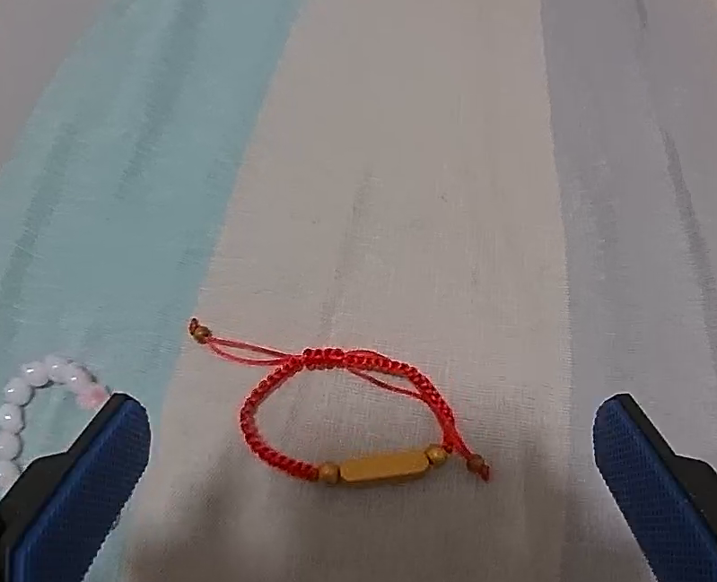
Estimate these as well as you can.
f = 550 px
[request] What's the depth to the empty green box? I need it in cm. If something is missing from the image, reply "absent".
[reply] absent
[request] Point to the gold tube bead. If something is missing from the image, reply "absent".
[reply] (x=384, y=469)
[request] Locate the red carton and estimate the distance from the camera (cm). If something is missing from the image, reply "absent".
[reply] absent
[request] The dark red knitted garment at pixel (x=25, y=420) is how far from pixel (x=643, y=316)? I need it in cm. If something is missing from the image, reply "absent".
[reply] absent
